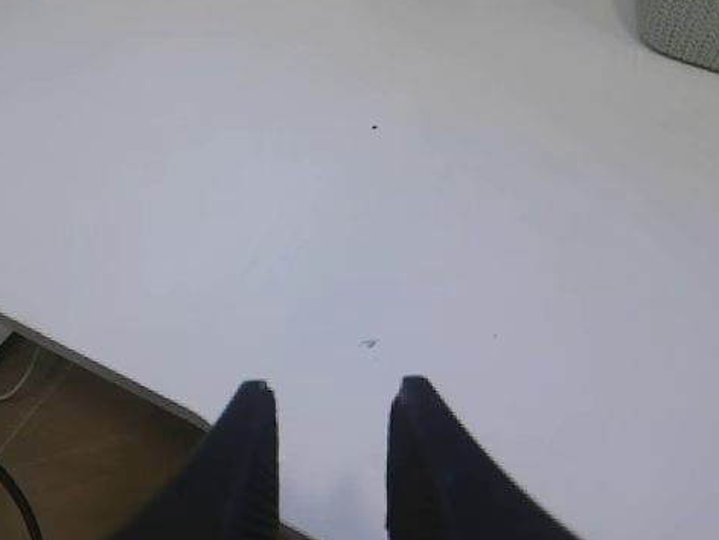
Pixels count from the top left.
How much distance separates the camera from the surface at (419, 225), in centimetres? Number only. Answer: 43
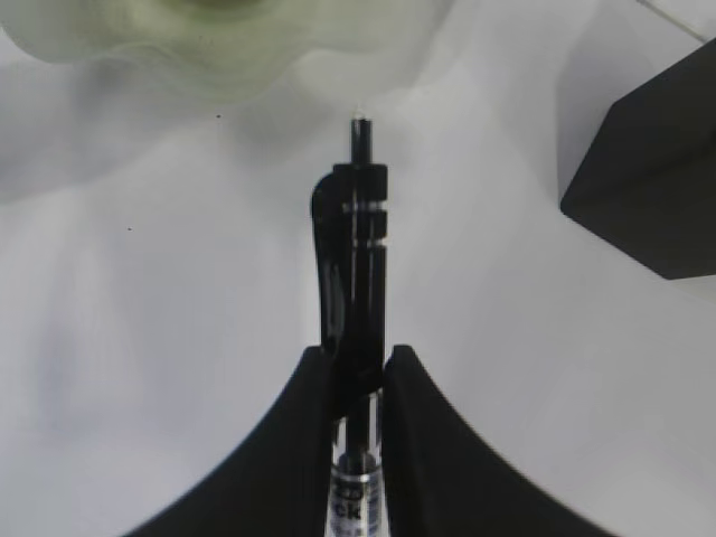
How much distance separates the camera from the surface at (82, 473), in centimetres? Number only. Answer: 24
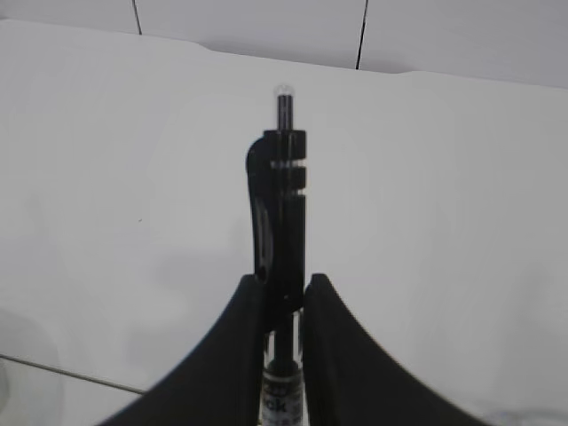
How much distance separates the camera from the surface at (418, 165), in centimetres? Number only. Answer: 54
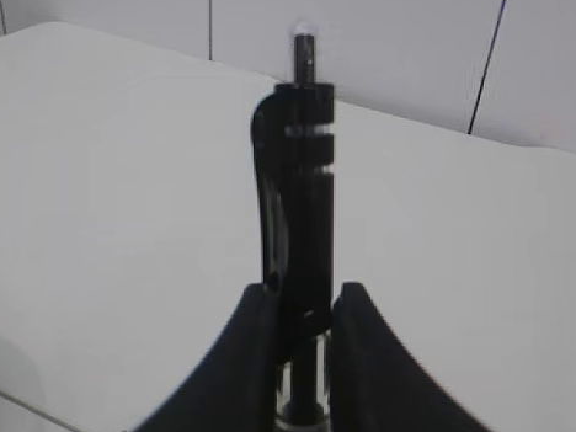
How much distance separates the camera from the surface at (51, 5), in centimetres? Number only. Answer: 98
